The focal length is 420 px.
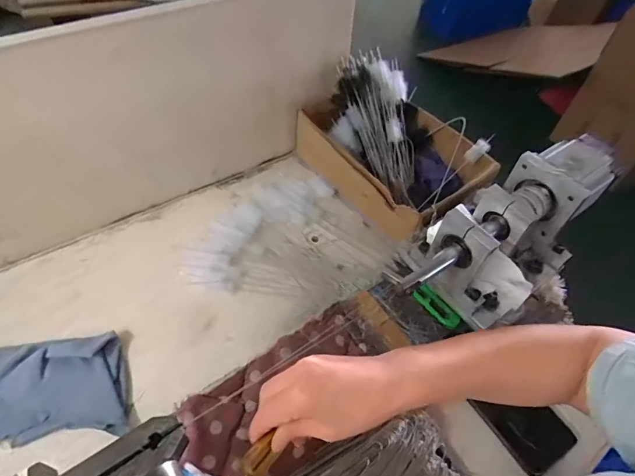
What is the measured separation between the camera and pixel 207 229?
59.8cm

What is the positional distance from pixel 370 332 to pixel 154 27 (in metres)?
0.440

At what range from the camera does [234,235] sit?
0.596 metres

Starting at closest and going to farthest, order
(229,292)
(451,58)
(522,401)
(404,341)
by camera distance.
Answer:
(522,401)
(404,341)
(229,292)
(451,58)

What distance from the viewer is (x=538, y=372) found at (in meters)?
0.347

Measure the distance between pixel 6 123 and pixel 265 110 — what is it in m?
0.336

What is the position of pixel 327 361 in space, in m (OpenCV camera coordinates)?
(0.008, 0.100, 0.335)

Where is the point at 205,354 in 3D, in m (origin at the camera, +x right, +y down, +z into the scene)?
(-0.135, 0.140, 0.502)

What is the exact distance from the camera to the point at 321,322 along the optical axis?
0.468 metres

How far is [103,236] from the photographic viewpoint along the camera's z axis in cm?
60.1

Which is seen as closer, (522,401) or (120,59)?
(522,401)

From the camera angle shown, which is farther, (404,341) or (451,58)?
(451,58)

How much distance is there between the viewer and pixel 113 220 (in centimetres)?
61.2

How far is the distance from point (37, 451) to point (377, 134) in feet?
1.935

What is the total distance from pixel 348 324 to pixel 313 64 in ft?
1.388

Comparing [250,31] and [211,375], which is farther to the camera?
[250,31]

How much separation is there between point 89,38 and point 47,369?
379 millimetres

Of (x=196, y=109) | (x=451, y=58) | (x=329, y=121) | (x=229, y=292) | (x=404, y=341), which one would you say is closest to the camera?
(x=404, y=341)

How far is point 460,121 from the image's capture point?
656 millimetres

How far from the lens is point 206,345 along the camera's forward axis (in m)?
0.508

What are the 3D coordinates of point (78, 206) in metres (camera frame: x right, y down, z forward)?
(-0.330, -0.043, 0.574)

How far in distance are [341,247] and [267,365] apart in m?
0.238

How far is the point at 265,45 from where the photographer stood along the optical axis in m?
0.607
